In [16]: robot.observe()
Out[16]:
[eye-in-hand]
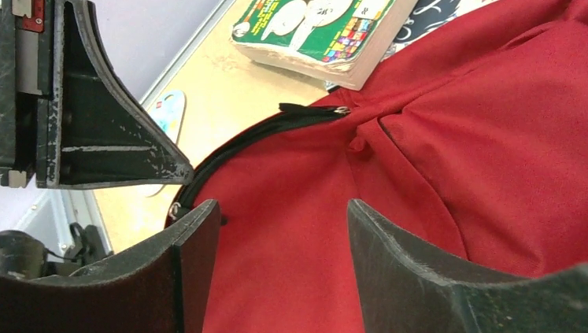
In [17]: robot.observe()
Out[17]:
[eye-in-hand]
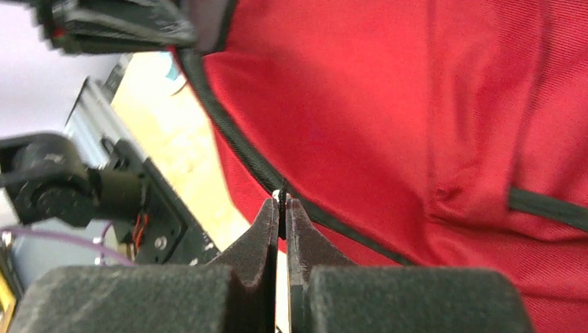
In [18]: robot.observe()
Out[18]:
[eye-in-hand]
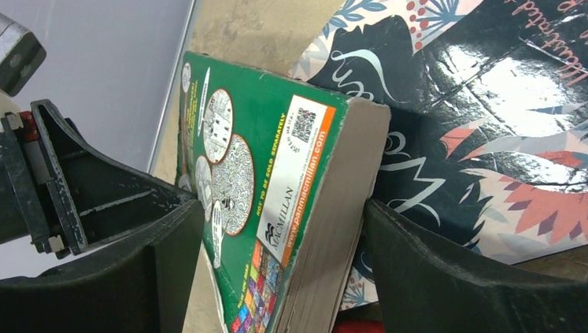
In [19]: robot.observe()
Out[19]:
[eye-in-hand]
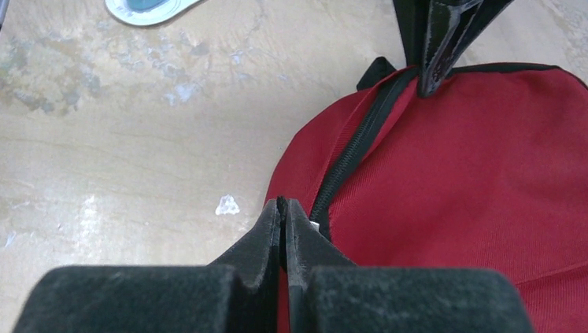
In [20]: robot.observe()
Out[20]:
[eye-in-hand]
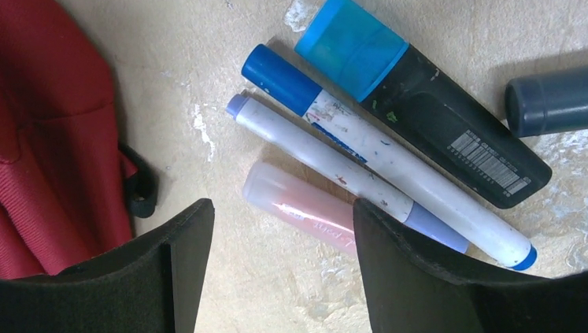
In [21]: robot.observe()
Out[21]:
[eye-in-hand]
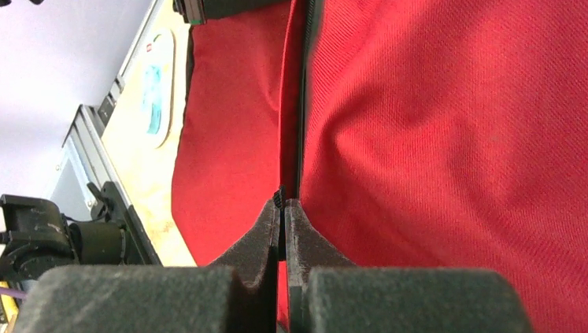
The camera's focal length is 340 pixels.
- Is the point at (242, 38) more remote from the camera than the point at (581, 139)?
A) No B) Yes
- B
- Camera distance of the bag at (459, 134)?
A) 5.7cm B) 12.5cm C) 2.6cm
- B
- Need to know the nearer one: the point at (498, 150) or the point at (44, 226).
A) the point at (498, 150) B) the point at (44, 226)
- A
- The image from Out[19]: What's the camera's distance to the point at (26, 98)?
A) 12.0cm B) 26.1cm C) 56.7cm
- B
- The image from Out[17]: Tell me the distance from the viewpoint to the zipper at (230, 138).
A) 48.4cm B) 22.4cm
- B
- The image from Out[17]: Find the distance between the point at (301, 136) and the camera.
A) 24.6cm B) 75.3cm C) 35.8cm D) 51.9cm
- A
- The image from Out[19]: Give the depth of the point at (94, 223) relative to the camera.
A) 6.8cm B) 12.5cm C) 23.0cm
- C
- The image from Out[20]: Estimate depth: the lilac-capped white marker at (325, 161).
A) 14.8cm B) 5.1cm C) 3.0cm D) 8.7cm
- A
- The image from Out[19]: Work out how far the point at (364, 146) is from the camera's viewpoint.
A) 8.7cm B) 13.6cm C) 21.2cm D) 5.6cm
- C
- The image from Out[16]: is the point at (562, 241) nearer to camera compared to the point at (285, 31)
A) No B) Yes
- B
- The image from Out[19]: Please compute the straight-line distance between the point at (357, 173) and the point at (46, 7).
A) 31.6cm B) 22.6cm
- A
